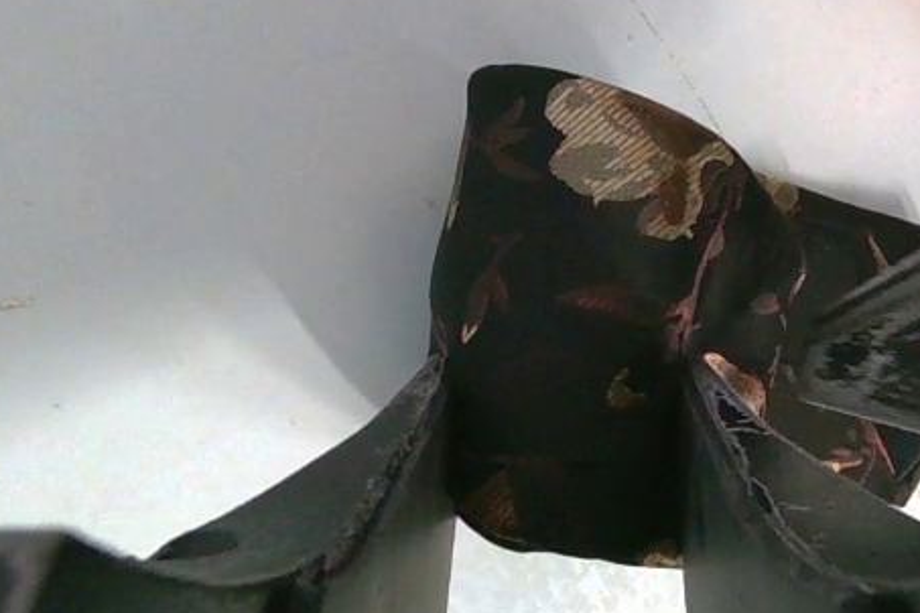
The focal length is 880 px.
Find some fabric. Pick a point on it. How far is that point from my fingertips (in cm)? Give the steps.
Where the fingertips would meet: pixel (570, 372), depth ≈ 14.9 cm
Fabric: pixel (634, 256), depth ≈ 12.2 cm
Forward = object depth - fingertip depth = 12.2 - 14.9 = -2.7 cm
Right of the fingertips ≈ 0.9 cm
Down from the fingertips ≈ -1.9 cm
Total distance = √(forward² + right² + down²) = √((-2.7)² + 0.9² + (-1.9)²) = 3.4 cm
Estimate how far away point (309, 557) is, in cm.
6.6
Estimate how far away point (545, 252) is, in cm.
12.3
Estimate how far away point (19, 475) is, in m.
0.138
